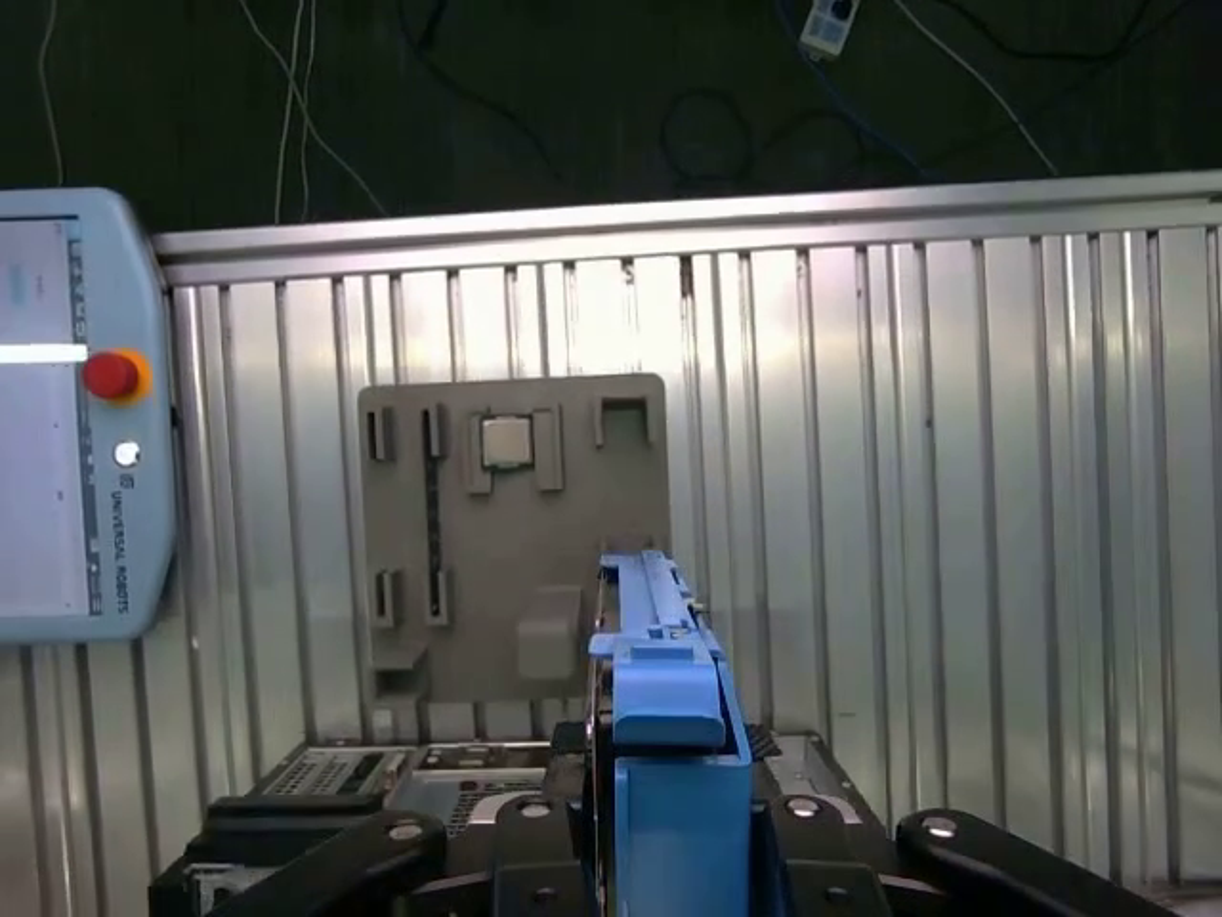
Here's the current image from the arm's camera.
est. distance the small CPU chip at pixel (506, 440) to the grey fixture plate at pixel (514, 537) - 2.6 inches.
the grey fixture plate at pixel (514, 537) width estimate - 8.1 inches.
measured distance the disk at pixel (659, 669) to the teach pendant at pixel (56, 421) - 20.6 inches.
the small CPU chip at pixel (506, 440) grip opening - 1.3 inches.
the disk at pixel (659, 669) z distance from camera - 5.2 inches.
